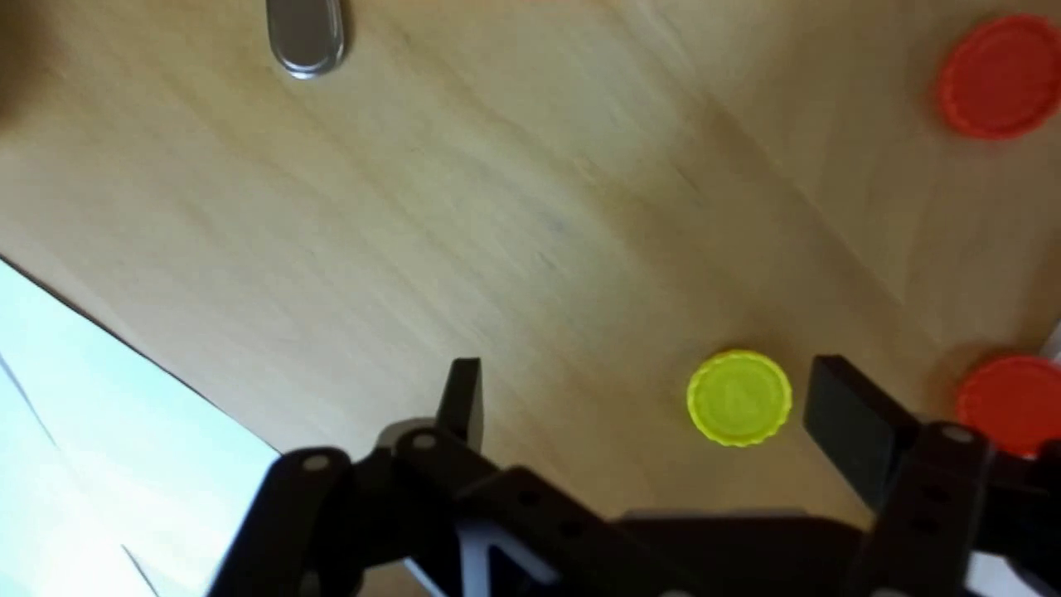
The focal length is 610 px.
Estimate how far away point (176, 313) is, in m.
0.213
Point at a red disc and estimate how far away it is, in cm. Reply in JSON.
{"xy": [1014, 403], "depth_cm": 18.3}
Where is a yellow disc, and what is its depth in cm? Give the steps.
Position in the image: (740, 398)
Edge pixels: (685, 398), (792, 398)
Size in pixels = 792 - 685 = 107 px
Physical size ~ 3.3 cm
Distance from the camera = focal length * physical size / size in pixels = 610 * 3.3 / 107 = 18.8 cm
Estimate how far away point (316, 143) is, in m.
0.194
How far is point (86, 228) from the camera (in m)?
0.209
